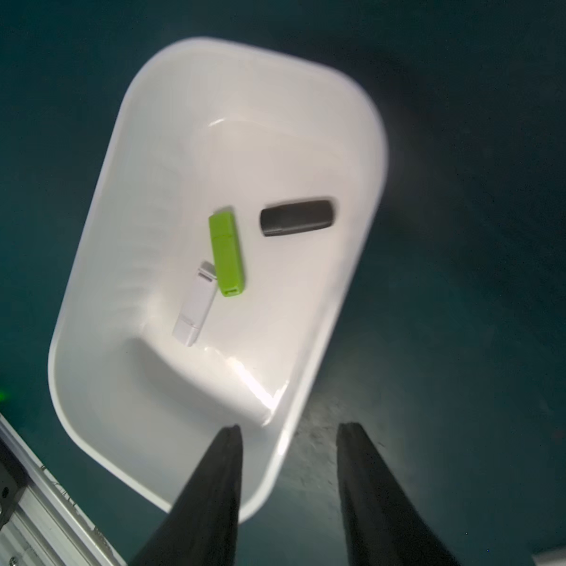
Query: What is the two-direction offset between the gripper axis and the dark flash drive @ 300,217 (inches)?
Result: right: 0.4 in, then up: 0.9 in
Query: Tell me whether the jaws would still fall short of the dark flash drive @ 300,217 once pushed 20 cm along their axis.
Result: nope
